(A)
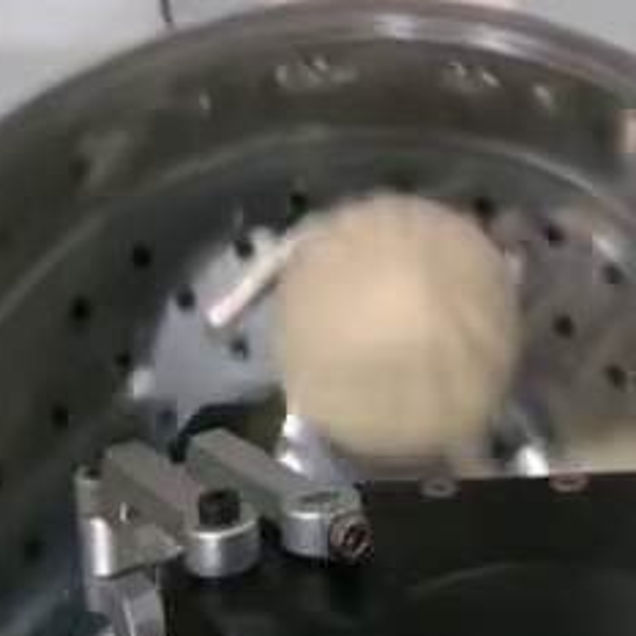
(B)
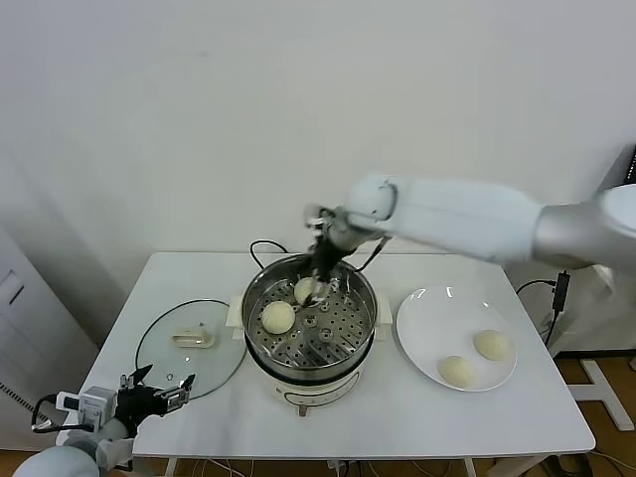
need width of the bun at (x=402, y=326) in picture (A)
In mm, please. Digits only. 71
